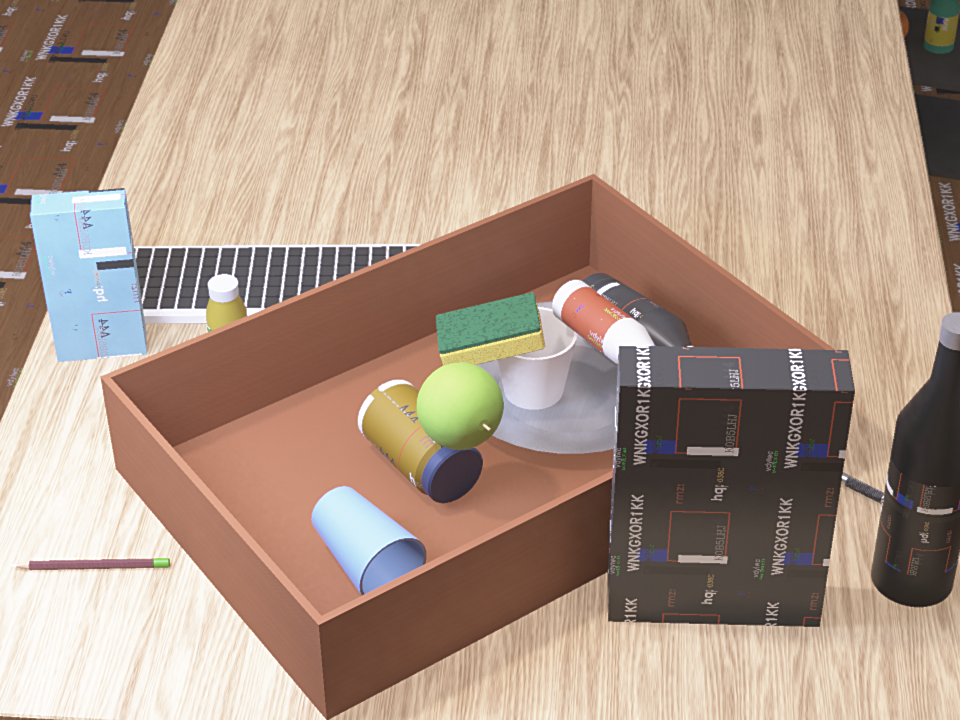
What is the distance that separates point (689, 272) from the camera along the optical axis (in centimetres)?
203.0

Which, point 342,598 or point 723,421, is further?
point 342,598

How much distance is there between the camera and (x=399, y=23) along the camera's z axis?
2.634 m

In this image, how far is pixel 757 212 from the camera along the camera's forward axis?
2277 millimetres

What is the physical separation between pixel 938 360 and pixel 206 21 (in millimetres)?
1342

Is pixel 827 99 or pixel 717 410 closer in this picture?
pixel 717 410

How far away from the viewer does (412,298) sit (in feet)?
6.721

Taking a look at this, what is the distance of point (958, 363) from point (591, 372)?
498 millimetres

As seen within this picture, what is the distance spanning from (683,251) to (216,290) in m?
0.486

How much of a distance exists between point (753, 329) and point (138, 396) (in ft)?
2.037

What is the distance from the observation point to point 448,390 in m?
1.796

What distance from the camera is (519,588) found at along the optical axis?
174.6cm

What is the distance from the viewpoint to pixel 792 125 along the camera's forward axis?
242.5cm

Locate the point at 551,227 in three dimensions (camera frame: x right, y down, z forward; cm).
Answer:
(7.8, -14.5, 212.0)

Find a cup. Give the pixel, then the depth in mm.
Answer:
(540, 368), 1943 mm

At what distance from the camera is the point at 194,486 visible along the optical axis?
5.716ft

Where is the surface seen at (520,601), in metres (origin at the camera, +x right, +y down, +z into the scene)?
(0.037, 0.219, 1.758)

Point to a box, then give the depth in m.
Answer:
(726, 483), 1.654 m

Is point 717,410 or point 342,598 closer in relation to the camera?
point 717,410
